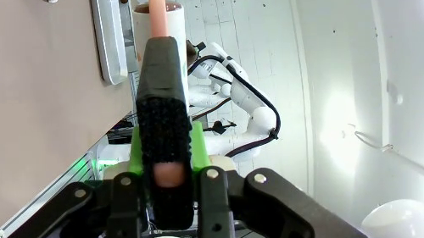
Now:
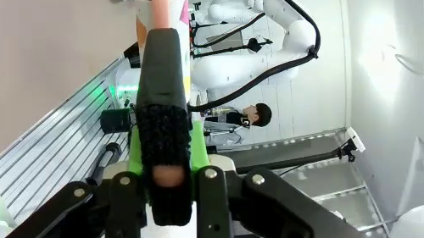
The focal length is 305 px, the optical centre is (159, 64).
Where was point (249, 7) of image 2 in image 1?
[215, 92]
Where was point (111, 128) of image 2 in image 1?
hidden
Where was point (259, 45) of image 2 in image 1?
[224, 127]
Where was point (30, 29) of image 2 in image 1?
[51, 104]
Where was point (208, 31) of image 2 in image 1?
hidden
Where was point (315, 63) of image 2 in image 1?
[276, 145]
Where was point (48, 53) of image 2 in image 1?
[61, 126]
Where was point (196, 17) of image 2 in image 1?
hidden
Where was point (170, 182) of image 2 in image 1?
moved
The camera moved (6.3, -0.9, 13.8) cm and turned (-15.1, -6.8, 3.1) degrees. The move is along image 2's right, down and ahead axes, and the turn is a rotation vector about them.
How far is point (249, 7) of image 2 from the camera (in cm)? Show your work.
Match in image 1: (215, 92)
Lens distortion: small
Corrected for the turn = (215, 92) rotated by (15.1, 6.8, -3.1) degrees = (254, 6)
Disparity in x = 254 − 249 = 5 px, too small to triangulate
Depth ≈ 200.7 cm
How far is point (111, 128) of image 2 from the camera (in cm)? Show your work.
Match in image 1: hidden, so can't triangulate
Depth ≈ 95.1 cm
